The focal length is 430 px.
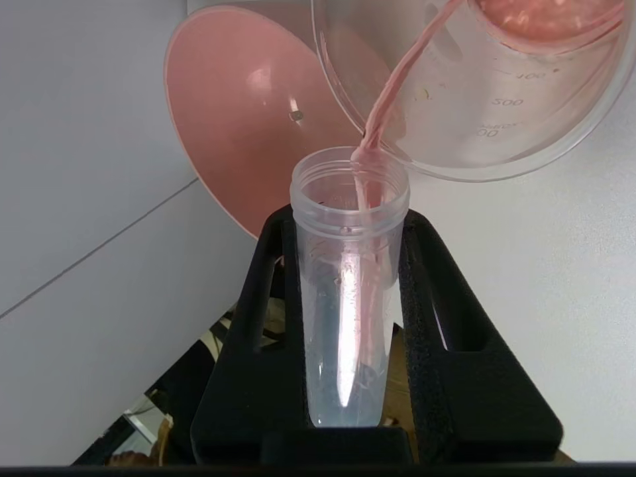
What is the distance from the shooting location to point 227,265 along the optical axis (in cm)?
65.0

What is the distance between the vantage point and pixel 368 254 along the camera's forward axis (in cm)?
11.5

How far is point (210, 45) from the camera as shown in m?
0.228

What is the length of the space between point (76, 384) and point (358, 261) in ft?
1.563

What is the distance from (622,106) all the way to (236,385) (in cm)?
20.3

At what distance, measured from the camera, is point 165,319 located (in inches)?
22.44

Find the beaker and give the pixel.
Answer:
[489,100]

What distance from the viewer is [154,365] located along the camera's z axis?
0.620 m

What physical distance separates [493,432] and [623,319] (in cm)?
24.2

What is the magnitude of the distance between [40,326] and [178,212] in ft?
0.545

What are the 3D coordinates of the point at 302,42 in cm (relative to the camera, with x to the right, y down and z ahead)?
(-0.6, -7.8, 16.9)

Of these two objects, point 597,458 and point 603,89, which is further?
point 597,458

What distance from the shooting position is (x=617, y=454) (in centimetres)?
32.4

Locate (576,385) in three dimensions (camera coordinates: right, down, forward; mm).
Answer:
(185, 105, 307)

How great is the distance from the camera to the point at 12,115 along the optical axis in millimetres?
247

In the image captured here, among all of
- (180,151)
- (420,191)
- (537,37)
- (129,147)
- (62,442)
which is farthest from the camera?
(62,442)

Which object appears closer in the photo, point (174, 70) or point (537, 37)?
point (537, 37)

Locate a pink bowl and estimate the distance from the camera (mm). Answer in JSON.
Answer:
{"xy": [243, 120], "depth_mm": 282}

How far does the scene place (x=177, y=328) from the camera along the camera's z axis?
2.032 ft
